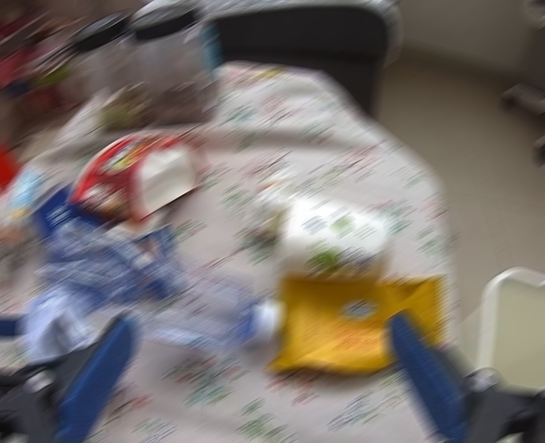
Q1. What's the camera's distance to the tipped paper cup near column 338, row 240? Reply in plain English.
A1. The camera is 213 mm from the tipped paper cup near column 338, row 240.

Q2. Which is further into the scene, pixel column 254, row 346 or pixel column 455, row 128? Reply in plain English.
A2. Pixel column 455, row 128 lies farther out.

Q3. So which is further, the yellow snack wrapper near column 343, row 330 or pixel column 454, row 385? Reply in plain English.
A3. The yellow snack wrapper near column 343, row 330 is the more distant one.

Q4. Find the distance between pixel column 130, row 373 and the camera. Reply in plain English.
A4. Approximately 204 mm.

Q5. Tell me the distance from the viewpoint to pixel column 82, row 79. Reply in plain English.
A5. 324 mm.

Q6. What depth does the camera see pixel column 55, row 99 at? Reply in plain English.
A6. Roughly 1002 mm.

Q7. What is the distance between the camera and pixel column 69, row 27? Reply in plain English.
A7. I'd estimate 864 mm.

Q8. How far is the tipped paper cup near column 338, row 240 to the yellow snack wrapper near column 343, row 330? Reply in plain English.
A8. Straight line: 67 mm.

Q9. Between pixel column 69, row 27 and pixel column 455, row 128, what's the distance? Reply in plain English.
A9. Estimated: 1467 mm.

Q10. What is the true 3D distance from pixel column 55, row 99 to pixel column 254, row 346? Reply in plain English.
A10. Looks like 1356 mm.

